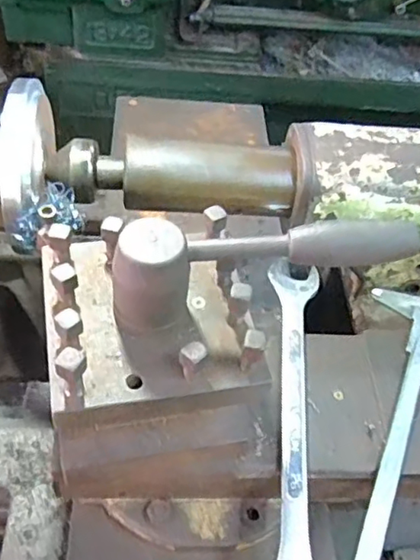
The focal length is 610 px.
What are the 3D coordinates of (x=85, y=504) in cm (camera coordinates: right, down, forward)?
(-10.3, 18.6, 50.9)

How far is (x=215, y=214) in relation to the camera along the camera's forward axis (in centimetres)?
44.6

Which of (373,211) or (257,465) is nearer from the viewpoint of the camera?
(257,465)

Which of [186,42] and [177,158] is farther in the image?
[186,42]

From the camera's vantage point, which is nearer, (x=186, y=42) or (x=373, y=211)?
(x=373, y=211)

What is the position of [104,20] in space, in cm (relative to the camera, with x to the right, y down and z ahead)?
(-32.7, -80.6, 189.6)

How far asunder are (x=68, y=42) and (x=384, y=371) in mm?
1707

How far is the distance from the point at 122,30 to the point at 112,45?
2.25 inches

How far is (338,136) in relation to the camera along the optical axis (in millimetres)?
584

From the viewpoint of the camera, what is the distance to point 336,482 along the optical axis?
48.4cm

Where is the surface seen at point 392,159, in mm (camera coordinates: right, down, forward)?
(170, -113, 571)

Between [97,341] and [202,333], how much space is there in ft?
0.230

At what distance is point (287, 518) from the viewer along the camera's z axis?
451mm

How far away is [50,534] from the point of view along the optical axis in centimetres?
54.3

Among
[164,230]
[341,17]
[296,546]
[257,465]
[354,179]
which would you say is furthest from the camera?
[341,17]

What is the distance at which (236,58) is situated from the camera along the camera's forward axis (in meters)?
2.009

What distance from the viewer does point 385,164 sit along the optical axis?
0.566m

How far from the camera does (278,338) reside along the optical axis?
0.552 meters

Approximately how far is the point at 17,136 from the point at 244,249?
0.825 feet

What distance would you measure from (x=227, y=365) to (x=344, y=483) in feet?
0.538

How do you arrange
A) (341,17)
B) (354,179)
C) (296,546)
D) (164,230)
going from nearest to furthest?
(164,230) → (296,546) → (354,179) → (341,17)

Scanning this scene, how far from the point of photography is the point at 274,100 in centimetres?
209.9

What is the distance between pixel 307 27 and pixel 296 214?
1.675 m
